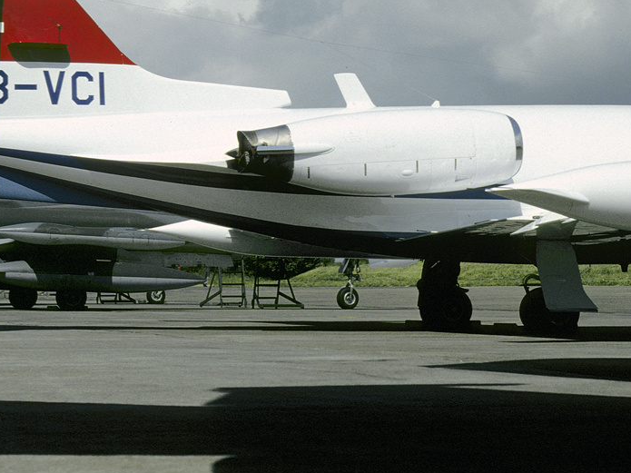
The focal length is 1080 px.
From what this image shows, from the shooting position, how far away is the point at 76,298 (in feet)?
100

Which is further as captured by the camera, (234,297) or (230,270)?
(234,297)

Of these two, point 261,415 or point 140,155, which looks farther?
point 140,155

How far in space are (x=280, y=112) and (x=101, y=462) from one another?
35.6 feet

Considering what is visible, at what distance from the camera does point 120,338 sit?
15572 millimetres

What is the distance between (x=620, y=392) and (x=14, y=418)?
4.50m

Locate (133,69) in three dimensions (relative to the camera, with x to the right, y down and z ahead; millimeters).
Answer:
(-2673, -2471, 16022)

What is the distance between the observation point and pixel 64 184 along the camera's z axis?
50.9ft

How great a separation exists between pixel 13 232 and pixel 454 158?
14657mm

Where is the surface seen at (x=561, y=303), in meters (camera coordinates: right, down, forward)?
(3.55, 0.97, 15.46)

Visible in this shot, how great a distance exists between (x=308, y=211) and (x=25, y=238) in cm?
1302

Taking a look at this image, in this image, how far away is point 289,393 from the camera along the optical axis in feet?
27.9

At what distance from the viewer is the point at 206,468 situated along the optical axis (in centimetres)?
539

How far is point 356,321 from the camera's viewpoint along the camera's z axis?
21373 millimetres

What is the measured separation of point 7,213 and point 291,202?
1908 centimetres

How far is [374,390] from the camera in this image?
869cm

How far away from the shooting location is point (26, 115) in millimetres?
15663

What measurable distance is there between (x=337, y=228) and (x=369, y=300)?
21534 mm

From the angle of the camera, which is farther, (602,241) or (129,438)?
(602,241)

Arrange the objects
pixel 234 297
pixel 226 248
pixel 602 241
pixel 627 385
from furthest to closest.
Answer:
1. pixel 234 297
2. pixel 226 248
3. pixel 602 241
4. pixel 627 385

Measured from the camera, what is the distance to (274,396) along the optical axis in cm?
830

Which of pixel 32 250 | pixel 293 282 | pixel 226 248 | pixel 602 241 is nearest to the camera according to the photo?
pixel 602 241

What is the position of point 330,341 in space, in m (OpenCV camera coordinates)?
(0.21, 1.43, 14.93)
